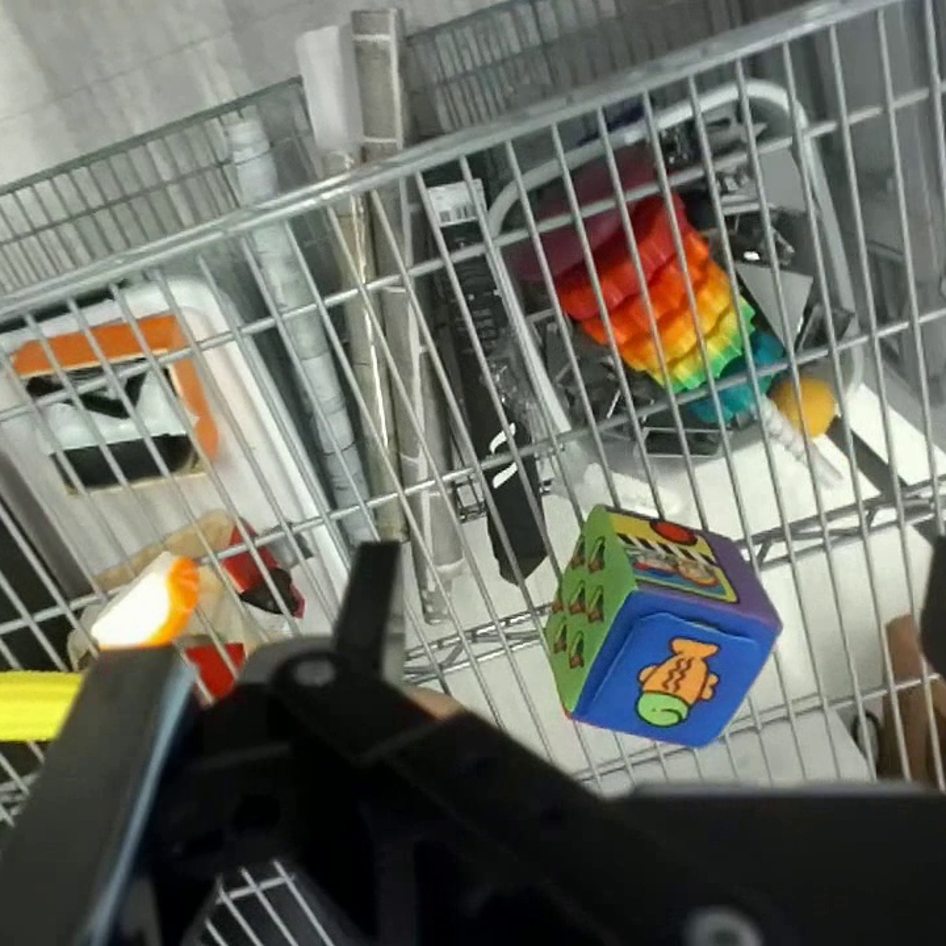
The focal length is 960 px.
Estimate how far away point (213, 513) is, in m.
0.917
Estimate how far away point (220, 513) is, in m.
0.919
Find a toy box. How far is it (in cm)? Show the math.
Position in the image: (664, 619)
Edges: (553, 600), (764, 661)
Span in pixels = sqrt((764 - 553)**2 + (661 - 600)**2) = 220 px
Physical span ~ 9.8 cm
Depth = focal length * physical span / span in pixels = 960 * 9.8 / 220 = 42.8 cm
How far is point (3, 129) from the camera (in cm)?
105.8
